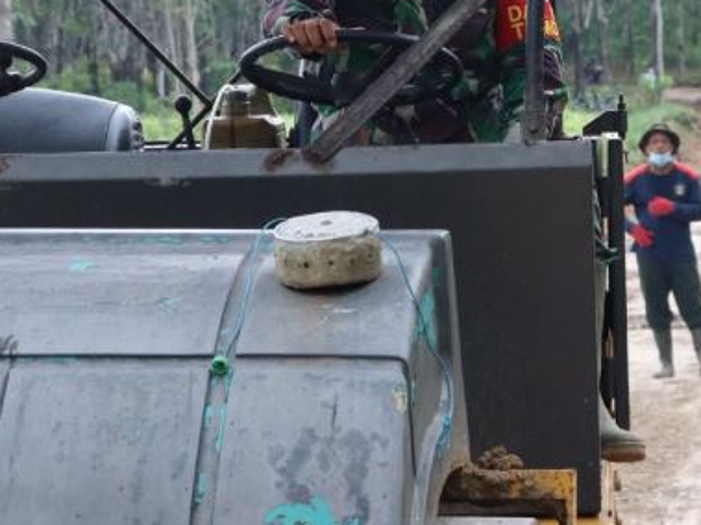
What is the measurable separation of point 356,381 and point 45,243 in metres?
0.62

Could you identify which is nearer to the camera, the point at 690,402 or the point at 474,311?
the point at 474,311

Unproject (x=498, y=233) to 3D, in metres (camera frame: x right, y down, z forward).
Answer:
(0.26, -0.05, 3.55)

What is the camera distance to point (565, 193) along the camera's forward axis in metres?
3.49

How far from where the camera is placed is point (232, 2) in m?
50.4

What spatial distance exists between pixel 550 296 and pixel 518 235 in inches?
5.5

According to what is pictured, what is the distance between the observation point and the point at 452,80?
15.0 feet

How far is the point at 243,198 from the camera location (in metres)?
3.50

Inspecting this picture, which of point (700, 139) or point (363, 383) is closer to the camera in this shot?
point (363, 383)

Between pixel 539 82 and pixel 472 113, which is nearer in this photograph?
pixel 539 82

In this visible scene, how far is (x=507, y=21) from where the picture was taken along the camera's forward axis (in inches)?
185

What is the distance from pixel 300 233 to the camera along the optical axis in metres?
2.73

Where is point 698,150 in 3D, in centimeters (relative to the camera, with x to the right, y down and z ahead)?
(587, -189, 3337)

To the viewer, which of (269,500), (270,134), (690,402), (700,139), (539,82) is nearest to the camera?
(269,500)

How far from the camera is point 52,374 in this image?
261cm

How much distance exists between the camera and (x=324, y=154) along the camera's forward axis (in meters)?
3.42

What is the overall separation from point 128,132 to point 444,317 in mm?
1838

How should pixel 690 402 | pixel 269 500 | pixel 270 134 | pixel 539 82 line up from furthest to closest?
1. pixel 690 402
2. pixel 270 134
3. pixel 539 82
4. pixel 269 500

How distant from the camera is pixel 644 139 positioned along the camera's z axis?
14285 mm

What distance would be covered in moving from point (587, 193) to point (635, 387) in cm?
1016

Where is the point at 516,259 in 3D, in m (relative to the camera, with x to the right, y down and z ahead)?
(0.30, 0.00, 3.57)

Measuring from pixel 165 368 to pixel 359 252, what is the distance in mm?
311

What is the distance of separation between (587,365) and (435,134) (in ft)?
4.24
